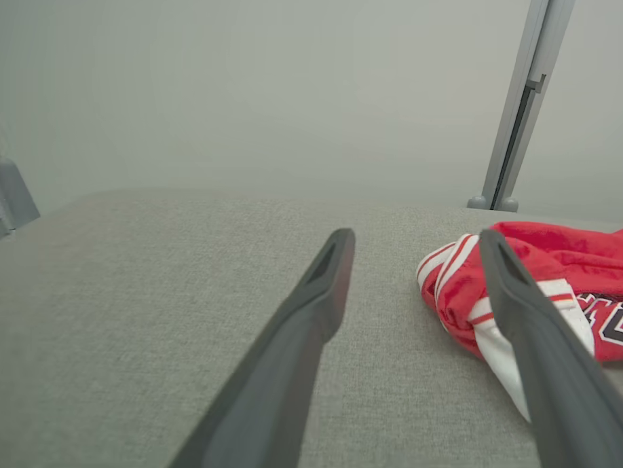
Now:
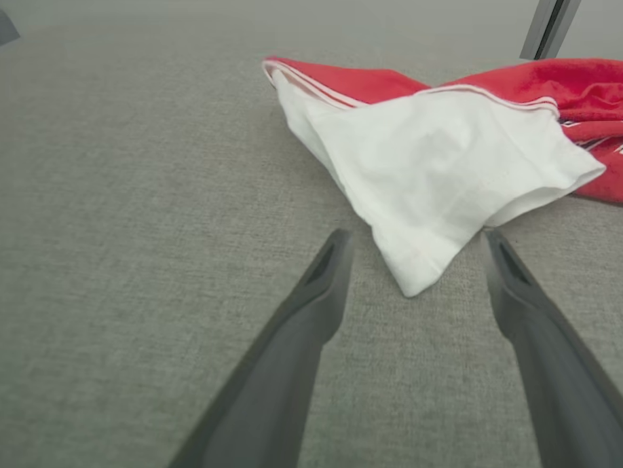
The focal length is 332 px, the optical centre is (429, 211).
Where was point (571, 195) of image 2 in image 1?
hidden
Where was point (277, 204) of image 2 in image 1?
hidden
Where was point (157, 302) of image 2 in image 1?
out of view
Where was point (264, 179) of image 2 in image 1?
hidden
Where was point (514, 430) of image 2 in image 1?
out of view
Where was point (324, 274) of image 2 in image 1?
on the gripper
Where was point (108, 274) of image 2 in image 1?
out of view
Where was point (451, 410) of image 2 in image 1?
out of view
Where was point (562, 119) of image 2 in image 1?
hidden
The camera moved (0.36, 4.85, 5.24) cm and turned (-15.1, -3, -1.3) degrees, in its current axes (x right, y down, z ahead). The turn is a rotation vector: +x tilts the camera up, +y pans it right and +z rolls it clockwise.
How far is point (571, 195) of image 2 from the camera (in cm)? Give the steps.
Match in image 1: hidden, so can't triangulate
Depth by eye ≈ 18.6 cm
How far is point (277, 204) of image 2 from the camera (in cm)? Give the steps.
Match in image 1: hidden, so can't triangulate
Depth by eye ≈ 15.6 cm
